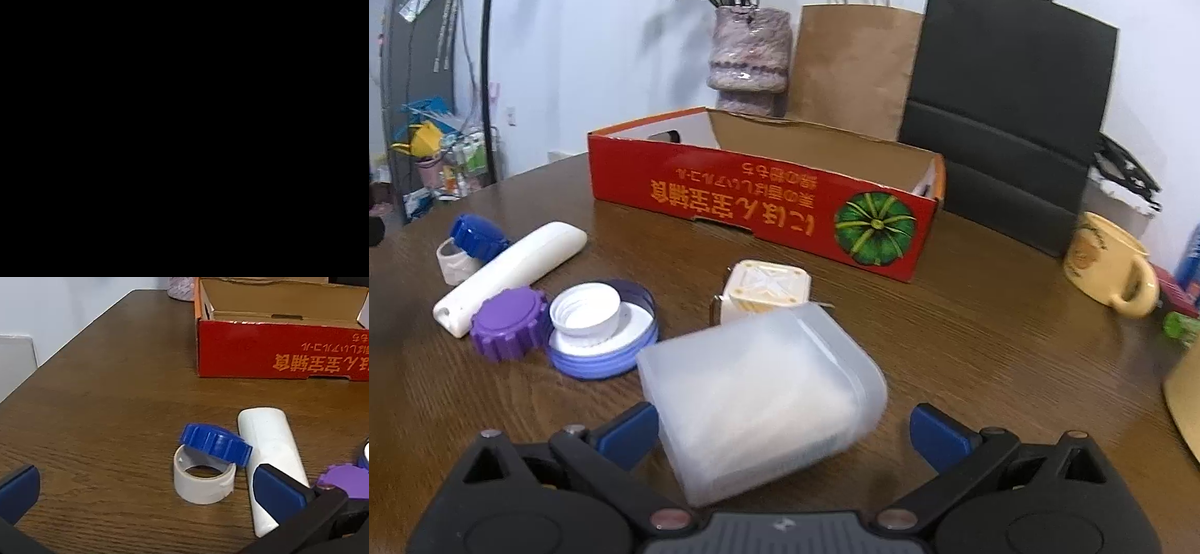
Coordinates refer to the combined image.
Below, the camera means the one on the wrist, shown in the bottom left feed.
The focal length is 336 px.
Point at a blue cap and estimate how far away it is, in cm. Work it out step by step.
Position in the image: (214, 441)
Edge pixels: (183, 429), (250, 455)
Apparent span = √((250 - 183)² + (455 - 429)²) = 72 px
Actual span ≈ 5.2 cm
Distance from the camera = focal length · actual span / apparent span = 336 · 5.2 / 72 = 24.3 cm
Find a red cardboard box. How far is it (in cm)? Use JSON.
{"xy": [315, 363], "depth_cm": 35.1}
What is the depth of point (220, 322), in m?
0.34
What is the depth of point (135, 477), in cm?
25.4
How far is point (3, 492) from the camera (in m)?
0.10
